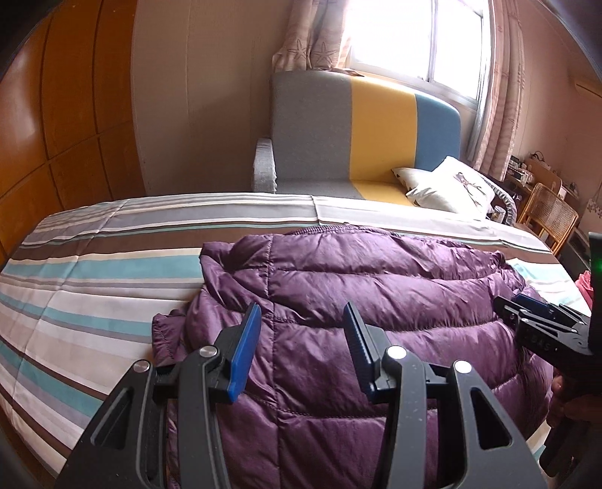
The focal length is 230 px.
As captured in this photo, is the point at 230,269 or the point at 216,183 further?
the point at 216,183

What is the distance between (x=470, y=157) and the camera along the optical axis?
1220mm

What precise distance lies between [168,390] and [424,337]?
0.166 meters

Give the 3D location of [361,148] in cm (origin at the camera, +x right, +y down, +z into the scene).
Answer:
(28.6, -48.2, 97.9)

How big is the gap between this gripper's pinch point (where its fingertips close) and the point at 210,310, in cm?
7.6

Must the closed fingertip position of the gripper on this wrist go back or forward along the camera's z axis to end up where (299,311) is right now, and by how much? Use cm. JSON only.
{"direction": "forward", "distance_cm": 3.4}

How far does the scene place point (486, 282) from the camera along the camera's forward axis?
19.6 cm

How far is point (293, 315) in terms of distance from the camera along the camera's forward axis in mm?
163

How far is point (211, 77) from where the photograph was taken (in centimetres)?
93.4

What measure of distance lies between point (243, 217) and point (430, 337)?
31.0cm

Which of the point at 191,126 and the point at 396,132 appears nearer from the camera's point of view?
the point at 396,132

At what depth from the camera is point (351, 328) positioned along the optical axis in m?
0.099

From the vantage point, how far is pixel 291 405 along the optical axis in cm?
11.7

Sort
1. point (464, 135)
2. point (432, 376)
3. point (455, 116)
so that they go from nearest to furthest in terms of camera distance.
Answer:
point (432, 376) → point (455, 116) → point (464, 135)

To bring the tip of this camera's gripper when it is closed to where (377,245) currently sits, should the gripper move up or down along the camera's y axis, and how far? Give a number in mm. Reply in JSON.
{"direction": "up", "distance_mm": 41}

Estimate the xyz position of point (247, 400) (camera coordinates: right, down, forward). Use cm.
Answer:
(-3.2, 9.0, 11.6)

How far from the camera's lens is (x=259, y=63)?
3.003 feet

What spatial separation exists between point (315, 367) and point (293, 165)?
96.7 centimetres

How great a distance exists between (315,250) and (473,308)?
6.43 inches

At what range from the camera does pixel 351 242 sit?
0.225 metres

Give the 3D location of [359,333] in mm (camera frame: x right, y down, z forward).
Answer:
(25, 34, 90)

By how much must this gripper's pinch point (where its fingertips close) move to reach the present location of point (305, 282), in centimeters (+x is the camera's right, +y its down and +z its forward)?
(0.5, -1.1, 5.3)

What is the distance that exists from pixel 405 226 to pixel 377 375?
1.208 feet

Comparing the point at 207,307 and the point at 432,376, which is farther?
the point at 207,307

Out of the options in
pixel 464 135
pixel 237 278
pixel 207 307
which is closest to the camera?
pixel 207 307

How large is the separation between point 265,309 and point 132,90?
1602 millimetres

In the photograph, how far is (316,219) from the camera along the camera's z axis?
1.205ft
